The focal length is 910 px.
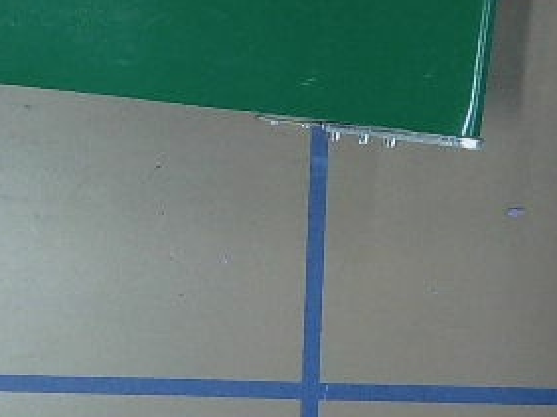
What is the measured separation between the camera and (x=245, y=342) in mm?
548

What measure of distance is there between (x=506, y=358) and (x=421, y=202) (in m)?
0.106

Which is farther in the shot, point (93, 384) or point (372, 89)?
point (93, 384)

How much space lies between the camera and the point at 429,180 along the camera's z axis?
0.532 meters

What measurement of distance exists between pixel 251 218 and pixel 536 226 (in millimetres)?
166

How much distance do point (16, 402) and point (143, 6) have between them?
0.255m

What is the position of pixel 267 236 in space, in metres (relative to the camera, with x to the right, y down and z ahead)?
(-0.006, 0.016, 0.537)

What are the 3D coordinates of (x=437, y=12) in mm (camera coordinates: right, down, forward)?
(79, -97, 445)

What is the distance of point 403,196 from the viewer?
53.3cm

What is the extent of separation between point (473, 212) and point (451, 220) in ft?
0.044

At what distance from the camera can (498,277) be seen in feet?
1.779

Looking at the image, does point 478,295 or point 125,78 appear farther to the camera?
point 478,295

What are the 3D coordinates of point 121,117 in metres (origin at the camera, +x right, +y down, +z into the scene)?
(-0.091, -0.052, 0.524)

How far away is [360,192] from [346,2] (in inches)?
5.06

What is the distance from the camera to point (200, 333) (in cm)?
54.7

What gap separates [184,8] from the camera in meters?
0.444

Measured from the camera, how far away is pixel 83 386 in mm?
553

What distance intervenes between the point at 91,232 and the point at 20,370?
93 mm

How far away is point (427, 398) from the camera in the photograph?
55.5 cm

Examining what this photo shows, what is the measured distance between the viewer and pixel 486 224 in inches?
21.13
